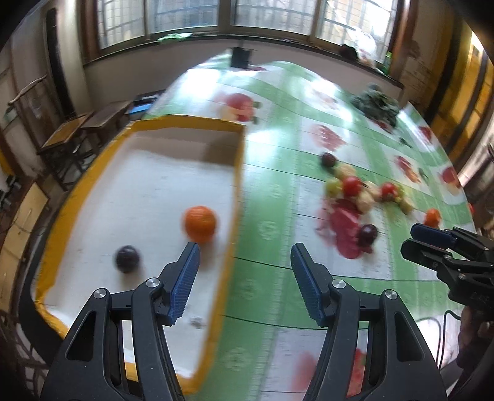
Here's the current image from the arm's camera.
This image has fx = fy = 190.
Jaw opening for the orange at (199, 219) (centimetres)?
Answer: 3.0 cm
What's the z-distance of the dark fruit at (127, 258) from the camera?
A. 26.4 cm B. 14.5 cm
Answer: B
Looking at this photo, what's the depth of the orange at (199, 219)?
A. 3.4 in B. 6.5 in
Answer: B
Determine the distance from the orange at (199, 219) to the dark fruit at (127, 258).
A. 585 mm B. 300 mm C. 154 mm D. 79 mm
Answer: D
